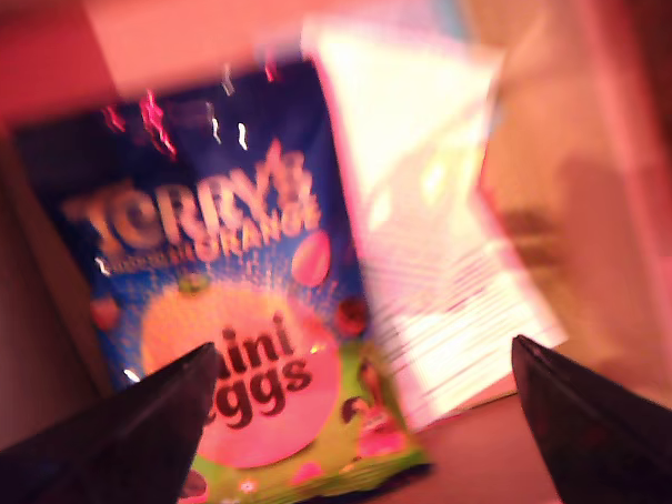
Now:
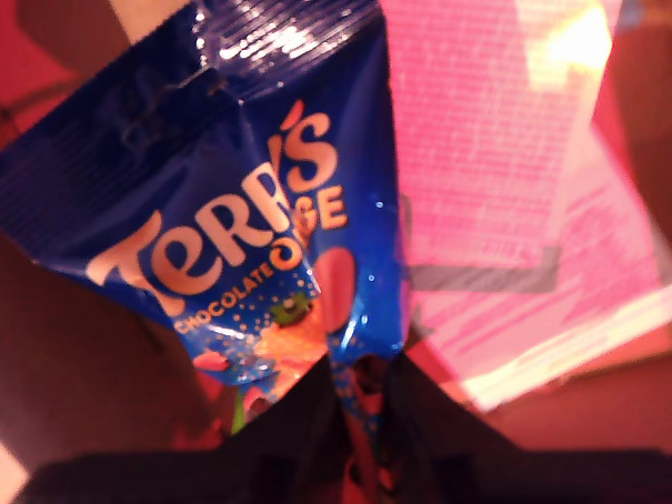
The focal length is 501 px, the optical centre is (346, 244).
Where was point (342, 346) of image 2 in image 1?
moved
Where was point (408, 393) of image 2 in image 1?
on the gripper
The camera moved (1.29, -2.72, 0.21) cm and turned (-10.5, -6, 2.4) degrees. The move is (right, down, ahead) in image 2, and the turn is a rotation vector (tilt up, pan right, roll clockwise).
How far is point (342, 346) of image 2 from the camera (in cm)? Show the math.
In image 1: it moved, so can't triangulate
Estimated depth ≈ 10.7 cm
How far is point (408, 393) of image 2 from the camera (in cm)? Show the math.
In image 1: it moves with the camera, so can't triangulate
Estimated depth ≈ 9.8 cm
